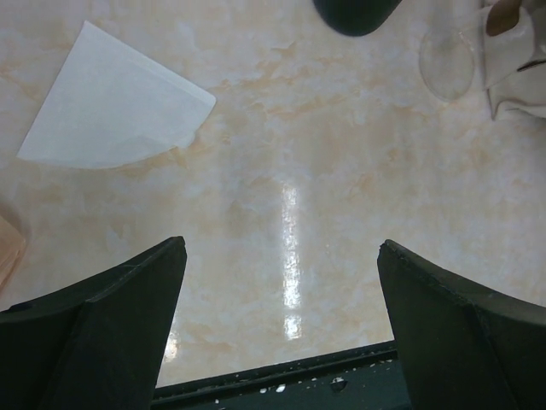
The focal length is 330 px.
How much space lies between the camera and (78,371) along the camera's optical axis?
73mm

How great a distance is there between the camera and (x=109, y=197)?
272 millimetres

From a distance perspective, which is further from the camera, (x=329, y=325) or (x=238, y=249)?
(x=329, y=325)

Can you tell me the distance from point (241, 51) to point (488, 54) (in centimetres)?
30.8

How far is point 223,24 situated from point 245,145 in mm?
110

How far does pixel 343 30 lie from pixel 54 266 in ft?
1.104

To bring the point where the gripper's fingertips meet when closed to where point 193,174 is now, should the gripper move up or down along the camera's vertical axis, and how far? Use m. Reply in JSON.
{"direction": "up", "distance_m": 0.046}

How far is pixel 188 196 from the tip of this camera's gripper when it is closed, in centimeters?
16.6

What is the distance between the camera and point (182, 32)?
0.287 m

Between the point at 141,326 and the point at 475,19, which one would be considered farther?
the point at 475,19

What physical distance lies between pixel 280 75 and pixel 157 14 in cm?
11.8

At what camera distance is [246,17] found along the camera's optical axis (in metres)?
0.305

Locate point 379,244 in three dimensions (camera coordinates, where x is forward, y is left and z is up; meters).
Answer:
(0.363, -0.111, -0.043)

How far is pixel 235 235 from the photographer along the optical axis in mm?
308

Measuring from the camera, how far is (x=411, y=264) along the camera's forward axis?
4.40 inches

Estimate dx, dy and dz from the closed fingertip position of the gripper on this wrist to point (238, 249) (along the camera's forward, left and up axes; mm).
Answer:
(161, 37, -22)

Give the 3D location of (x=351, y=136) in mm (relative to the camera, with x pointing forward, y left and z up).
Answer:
(347, -78, 72)

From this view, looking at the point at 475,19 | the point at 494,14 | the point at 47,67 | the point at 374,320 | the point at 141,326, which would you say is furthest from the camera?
the point at 475,19

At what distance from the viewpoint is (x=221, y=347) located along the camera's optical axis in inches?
12.09

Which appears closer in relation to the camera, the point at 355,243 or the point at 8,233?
the point at 8,233

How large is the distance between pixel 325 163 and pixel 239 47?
0.136 metres

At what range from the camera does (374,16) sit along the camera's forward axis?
1.028 feet

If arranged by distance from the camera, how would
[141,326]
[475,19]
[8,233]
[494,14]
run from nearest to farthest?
[141,326]
[8,233]
[494,14]
[475,19]

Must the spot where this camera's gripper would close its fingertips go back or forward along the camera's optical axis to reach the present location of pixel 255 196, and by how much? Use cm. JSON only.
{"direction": "forward", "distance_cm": 16.5}

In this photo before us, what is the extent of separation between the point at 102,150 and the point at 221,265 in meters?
0.138

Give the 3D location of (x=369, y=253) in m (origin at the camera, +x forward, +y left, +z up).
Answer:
(0.359, -0.100, -0.051)

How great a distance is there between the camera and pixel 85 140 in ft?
0.861
